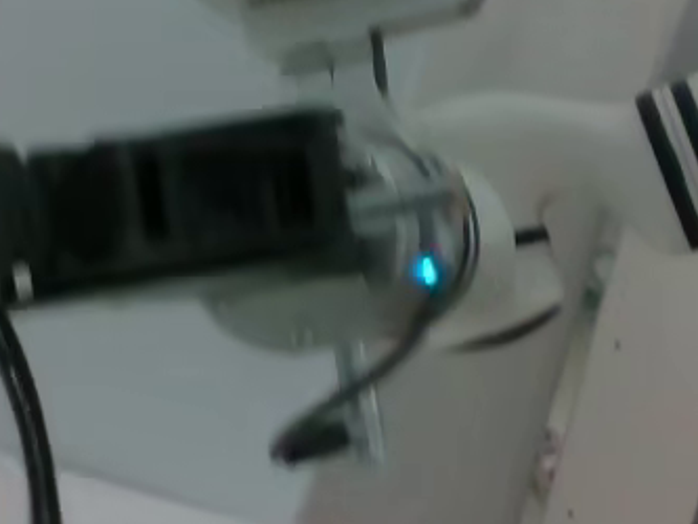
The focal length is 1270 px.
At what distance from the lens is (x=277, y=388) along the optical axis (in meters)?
0.758

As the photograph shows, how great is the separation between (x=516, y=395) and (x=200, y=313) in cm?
110.5

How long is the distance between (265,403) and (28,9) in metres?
0.275

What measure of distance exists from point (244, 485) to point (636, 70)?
1.122 metres

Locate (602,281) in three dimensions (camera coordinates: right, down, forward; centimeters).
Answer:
(34.3, 2.6, 179.4)

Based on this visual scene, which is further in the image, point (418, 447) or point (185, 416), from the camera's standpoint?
point (418, 447)

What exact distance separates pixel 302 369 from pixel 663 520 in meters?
1.164

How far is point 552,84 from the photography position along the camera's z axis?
5.640 feet

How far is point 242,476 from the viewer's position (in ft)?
2.499

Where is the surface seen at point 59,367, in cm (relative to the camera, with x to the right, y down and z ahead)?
(-17.4, 6.4, 76.1)

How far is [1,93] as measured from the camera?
749mm

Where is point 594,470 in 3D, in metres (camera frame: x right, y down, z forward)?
(0.328, 0.281, 1.790)

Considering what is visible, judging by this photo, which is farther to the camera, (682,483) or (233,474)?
(682,483)

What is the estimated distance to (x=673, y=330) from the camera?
1.773 metres

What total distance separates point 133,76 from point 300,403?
21.8cm

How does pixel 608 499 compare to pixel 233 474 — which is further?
pixel 608 499

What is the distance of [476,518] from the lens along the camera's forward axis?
1.818 m

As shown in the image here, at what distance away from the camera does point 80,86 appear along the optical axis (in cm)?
74.7

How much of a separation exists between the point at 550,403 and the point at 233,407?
1.118m

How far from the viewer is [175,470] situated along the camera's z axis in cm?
76.2

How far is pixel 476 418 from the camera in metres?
1.804
